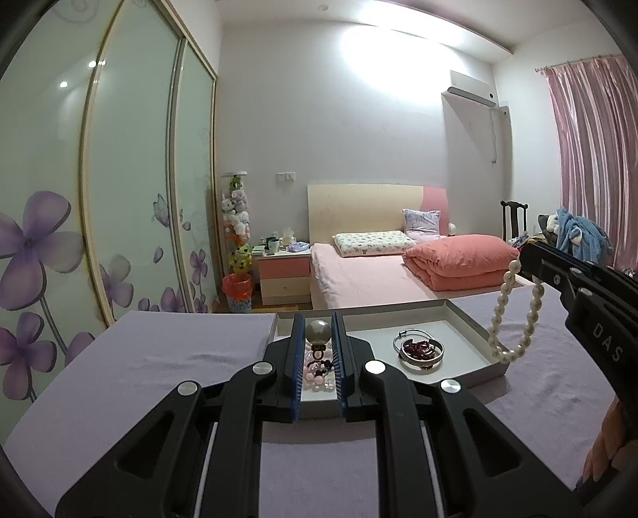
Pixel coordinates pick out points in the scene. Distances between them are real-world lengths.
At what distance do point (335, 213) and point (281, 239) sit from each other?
547mm

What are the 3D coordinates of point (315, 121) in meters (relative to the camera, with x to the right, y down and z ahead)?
(-0.034, -1.299, 2.068)

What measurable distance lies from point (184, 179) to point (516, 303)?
6.072ft

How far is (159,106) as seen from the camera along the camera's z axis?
1004mm

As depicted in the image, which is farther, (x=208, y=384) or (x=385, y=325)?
(x=385, y=325)

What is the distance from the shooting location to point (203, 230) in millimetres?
1857

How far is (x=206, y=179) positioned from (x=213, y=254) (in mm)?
679

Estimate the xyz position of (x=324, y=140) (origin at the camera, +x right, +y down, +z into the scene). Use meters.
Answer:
(0.056, -1.108, 2.124)

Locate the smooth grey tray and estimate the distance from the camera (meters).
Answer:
[467,322], 0.349 meters

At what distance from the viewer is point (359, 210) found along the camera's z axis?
87.85 inches

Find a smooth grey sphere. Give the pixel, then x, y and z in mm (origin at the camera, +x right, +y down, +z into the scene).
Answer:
(318,332), at (0, 36, 117)

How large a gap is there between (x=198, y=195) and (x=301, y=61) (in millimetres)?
1682

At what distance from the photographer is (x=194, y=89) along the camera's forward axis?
4.599ft

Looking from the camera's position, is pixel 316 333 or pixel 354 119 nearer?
pixel 316 333

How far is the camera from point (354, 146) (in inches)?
85.03

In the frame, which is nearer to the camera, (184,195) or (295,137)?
(184,195)

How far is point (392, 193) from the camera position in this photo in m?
2.231

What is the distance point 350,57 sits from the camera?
74.91 inches

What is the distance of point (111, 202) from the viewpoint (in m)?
0.727
